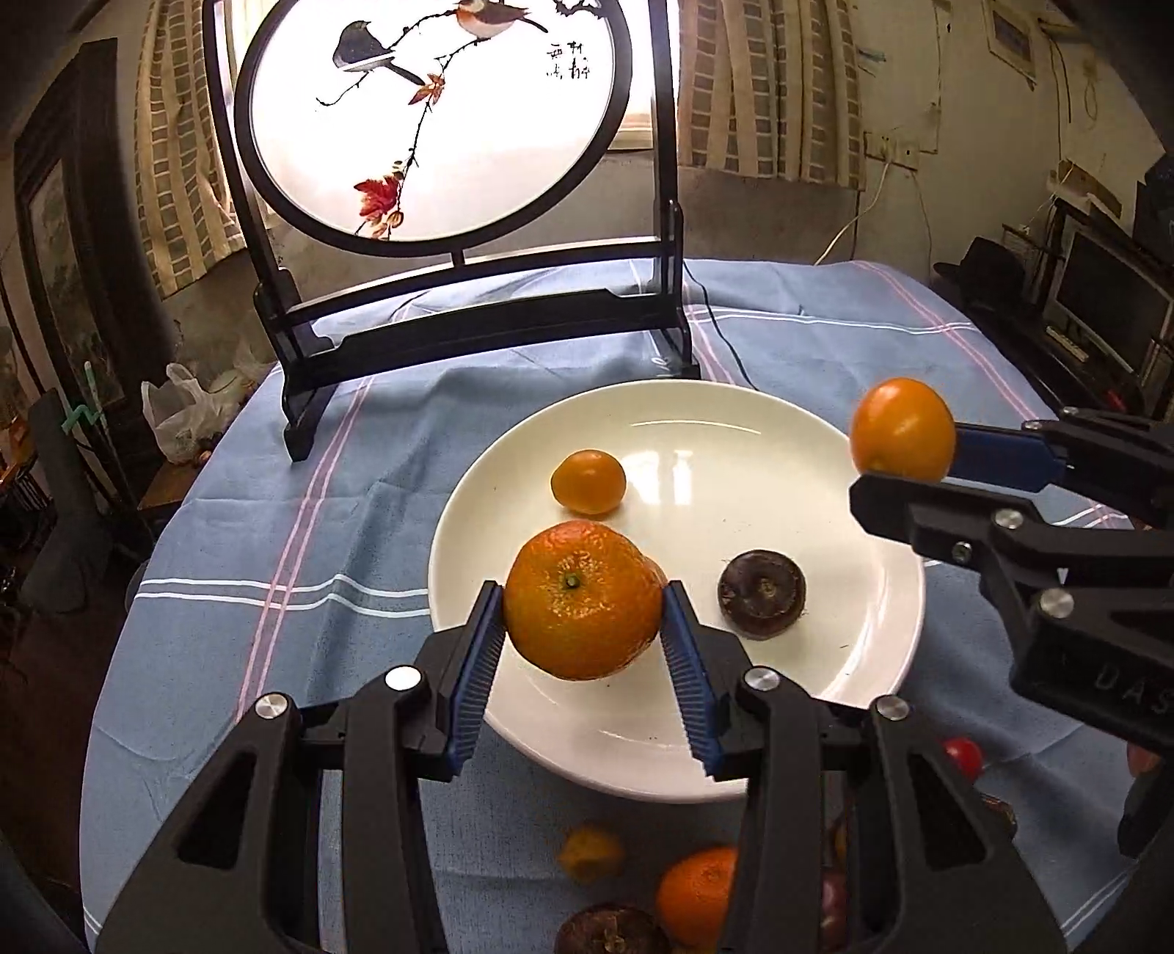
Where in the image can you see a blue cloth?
[293, 528]
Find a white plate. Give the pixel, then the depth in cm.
[865, 639], 18 cm
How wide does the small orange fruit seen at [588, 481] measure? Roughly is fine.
4 cm
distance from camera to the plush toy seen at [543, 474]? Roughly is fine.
I don't see the plush toy anywhere in the frame.
